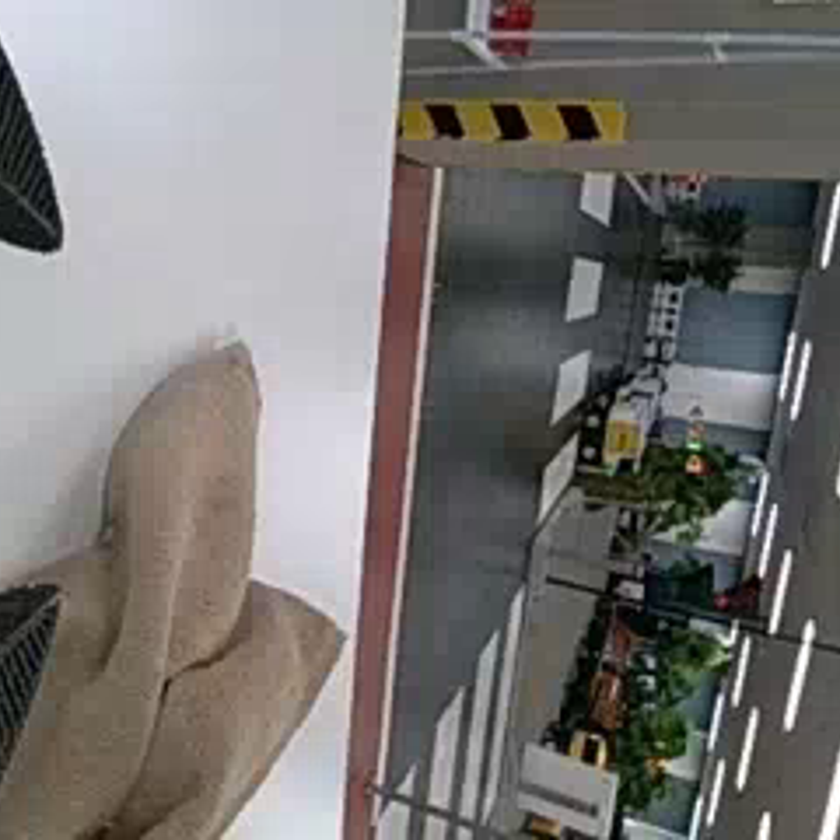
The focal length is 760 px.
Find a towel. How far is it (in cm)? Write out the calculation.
Pixel: (187, 561)
Endpoints: (58, 566), (307, 715)
Size in the image = √((307 − 58)² + (715 − 566)²) = 290 px
Real size ≈ 15.0 cm
Depth = focal length × real size ÷ size in the image = 760 × 15.0 ÷ 290 = 39.3 cm
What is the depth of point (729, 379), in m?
12.91
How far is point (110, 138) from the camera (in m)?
0.35
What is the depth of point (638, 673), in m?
10.90
